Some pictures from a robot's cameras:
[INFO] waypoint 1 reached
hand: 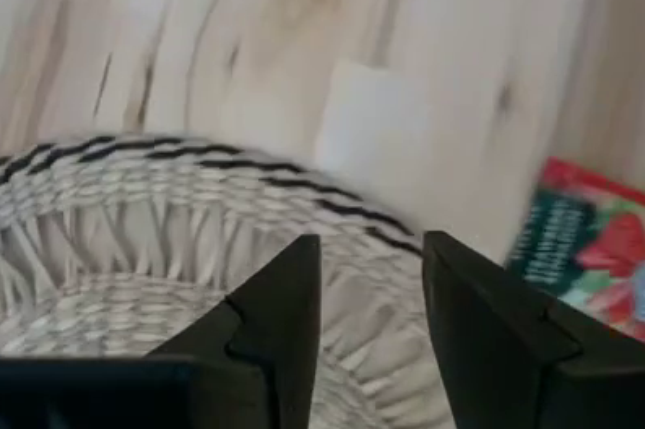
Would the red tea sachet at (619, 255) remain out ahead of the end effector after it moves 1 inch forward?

yes

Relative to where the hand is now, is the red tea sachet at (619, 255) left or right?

right

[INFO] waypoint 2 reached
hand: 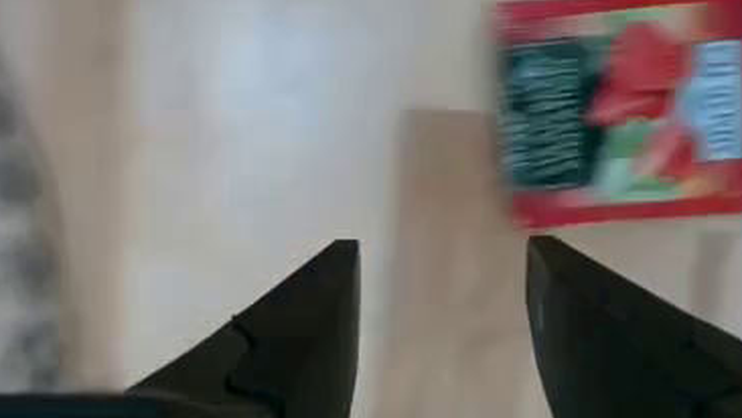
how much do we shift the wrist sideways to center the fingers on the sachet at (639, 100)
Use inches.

2.3 right

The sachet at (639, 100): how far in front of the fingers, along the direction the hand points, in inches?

2.9

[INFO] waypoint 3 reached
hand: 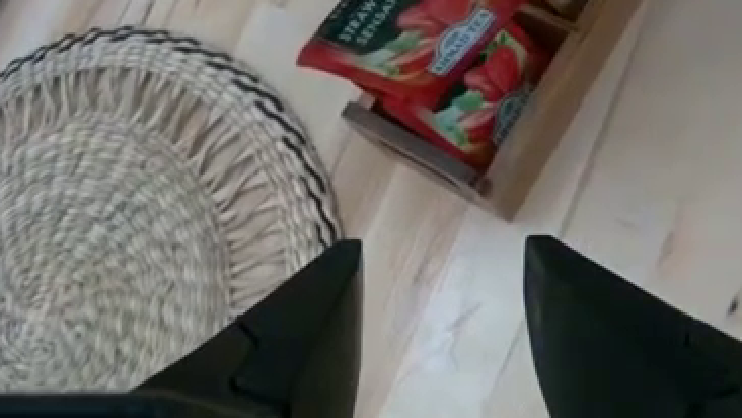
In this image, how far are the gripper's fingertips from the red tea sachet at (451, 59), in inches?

6.6

